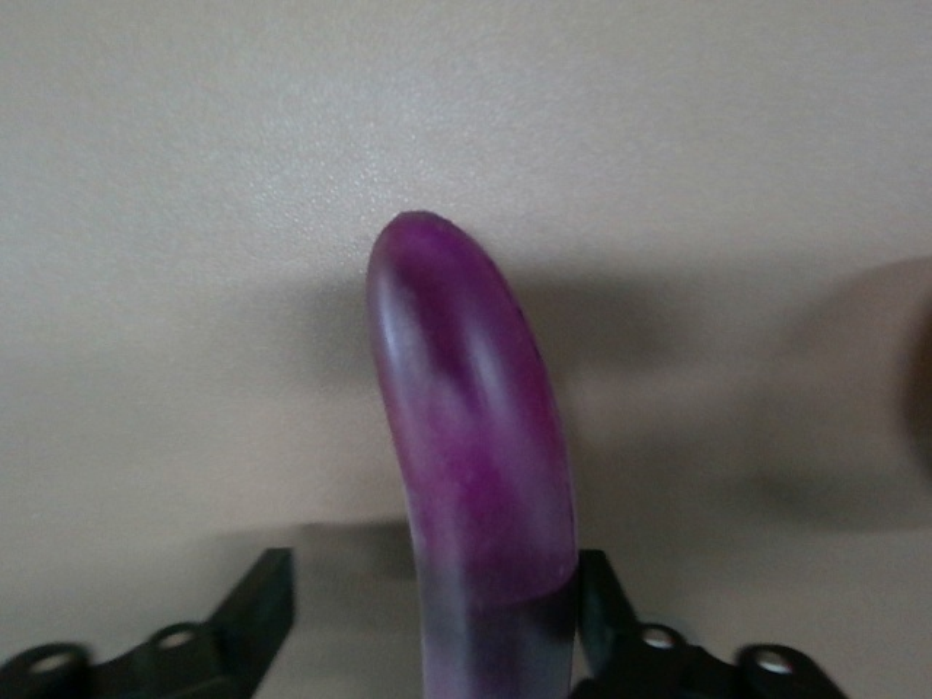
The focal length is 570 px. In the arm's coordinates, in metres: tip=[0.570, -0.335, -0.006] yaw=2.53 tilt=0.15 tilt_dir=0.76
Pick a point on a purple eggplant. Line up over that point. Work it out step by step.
Purple eggplant: pixel (471, 408)
Going straight down, the gripper lands at: (435, 569)
Error right in the image ≈ 0.013 m
Error up in the image ≈ 0.059 m
Image right, in the arm's axes = (cos(yaw), sin(yaw)) = (cos(2.53), sin(2.53)) = (-0.819, 0.574)
Image up, in the arm's axes = (-sin(yaw), cos(yaw)) = (-0.574, -0.819)
Move = error right × image right + error up × image up = 0.013 × (-0.819, 0.574) + 0.059 × (-0.574, -0.819) = (-0.045, -0.041) m
Goal = tip + move = (0.570, -0.335) + (-0.045, -0.041) = (0.525, -0.376) m
Length of the move = √((-0.045)² + (-0.041)²) = 0.061 m
Lined up to begin with (within 0.02 m)? 0.061 ≥ 0.02, so no
